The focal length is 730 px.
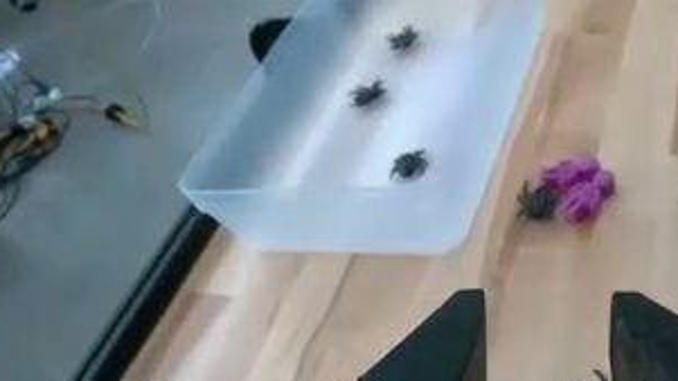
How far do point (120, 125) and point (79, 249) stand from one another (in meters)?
0.619

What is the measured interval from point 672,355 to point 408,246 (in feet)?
1.180

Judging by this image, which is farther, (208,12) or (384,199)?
(208,12)

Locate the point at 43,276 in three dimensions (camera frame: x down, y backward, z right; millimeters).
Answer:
(249, -2306, -832)

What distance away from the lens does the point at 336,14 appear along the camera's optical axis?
61.9cm

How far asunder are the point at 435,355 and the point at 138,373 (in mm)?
434

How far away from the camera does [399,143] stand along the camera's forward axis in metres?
0.520

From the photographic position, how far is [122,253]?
2.193 metres

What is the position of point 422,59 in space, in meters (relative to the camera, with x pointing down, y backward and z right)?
(-0.104, -0.579, 0.067)

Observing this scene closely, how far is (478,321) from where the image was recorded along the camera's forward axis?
93 mm

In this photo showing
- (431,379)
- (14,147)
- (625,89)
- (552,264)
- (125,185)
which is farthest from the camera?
(14,147)

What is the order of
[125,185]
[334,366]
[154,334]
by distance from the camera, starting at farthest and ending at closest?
[125,185] > [154,334] > [334,366]

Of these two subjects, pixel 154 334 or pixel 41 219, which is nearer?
pixel 154 334

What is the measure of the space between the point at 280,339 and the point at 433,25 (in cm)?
30.0

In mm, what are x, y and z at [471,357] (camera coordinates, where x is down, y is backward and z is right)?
(19, -81, 15)

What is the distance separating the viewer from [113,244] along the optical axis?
2255 mm

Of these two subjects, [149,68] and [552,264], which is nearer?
[552,264]

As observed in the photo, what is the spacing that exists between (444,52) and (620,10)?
139mm

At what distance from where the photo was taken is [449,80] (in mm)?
546

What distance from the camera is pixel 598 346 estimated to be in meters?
0.336

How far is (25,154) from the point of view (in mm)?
2913

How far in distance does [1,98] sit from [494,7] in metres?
3.201

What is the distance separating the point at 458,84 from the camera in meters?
0.536
